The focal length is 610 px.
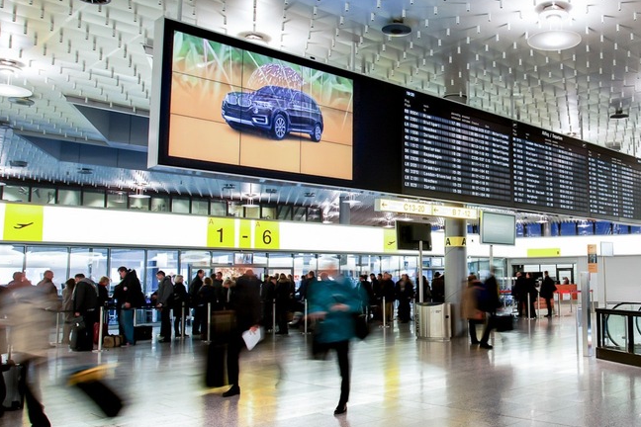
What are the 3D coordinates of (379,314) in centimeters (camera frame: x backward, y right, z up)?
(-2059, 206, -349)

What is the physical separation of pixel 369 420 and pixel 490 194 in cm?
431

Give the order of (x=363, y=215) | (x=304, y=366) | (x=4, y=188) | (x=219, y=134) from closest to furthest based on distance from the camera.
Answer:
(x=219, y=134) < (x=304, y=366) < (x=4, y=188) < (x=363, y=215)

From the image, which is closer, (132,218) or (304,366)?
(304,366)

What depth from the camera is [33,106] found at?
13029 millimetres

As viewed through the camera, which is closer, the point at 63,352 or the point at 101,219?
the point at 63,352

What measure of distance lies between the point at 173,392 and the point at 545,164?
6.96 metres

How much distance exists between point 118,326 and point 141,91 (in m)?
7.52

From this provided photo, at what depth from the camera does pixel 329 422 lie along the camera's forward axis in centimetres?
646

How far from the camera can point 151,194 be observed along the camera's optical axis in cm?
2518

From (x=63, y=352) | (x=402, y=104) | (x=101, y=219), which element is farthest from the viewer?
(x=101, y=219)

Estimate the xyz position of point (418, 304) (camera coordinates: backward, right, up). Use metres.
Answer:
(-15.78, 2.64, -2.44)

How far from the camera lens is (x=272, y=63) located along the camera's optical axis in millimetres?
7086

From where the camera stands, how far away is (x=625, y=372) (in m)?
8.94

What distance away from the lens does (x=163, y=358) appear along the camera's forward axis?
43.1ft

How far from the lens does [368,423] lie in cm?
633

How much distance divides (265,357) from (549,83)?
7734 millimetres

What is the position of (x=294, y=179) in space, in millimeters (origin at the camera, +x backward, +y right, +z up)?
(-7063, -262, 379)

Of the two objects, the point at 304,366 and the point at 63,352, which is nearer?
the point at 304,366

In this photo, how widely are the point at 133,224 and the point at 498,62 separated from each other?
40.8 ft

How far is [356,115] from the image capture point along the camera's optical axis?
7739 millimetres

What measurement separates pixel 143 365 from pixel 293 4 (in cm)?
756

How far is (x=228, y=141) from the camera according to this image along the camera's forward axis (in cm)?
664
